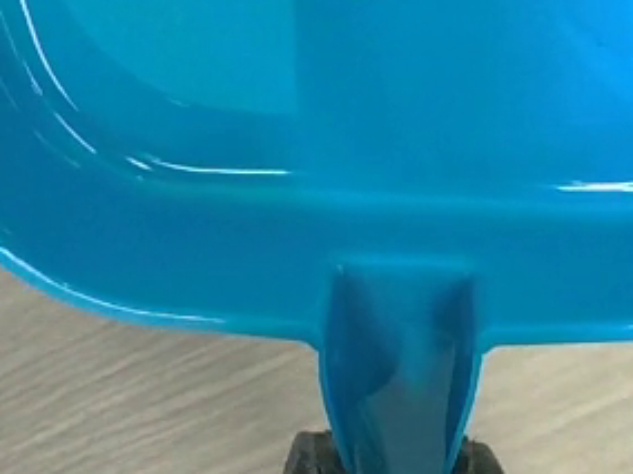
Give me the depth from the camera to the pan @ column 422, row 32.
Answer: 118 mm
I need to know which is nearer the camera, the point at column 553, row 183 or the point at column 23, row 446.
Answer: the point at column 553, row 183
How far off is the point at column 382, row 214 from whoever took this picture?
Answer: 123 mm
